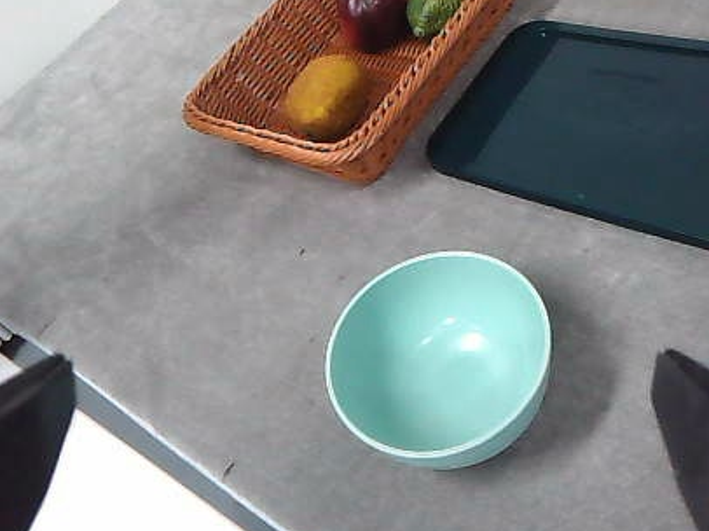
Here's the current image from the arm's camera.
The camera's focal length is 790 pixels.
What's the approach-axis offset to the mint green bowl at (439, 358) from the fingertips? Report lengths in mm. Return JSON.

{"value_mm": 286}

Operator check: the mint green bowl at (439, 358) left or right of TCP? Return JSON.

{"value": "right"}

